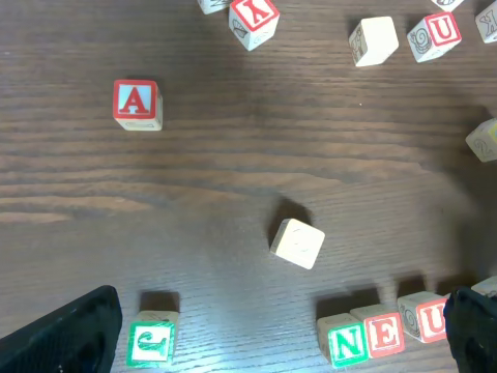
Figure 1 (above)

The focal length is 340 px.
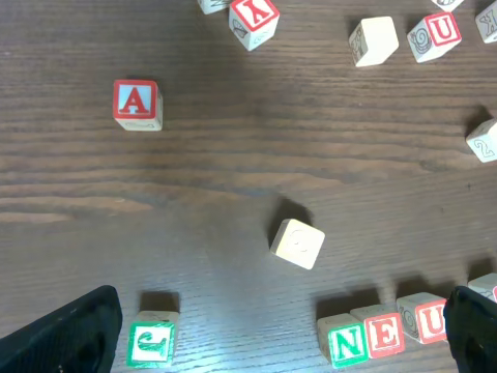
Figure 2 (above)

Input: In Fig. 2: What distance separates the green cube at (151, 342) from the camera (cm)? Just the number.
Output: 23.0
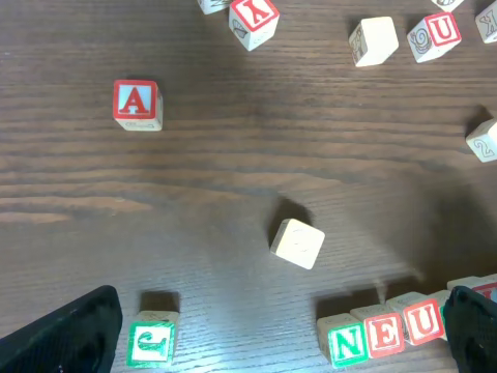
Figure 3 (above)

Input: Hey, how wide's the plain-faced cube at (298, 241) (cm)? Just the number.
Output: 3.6
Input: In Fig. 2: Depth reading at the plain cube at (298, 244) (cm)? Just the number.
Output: 25.6
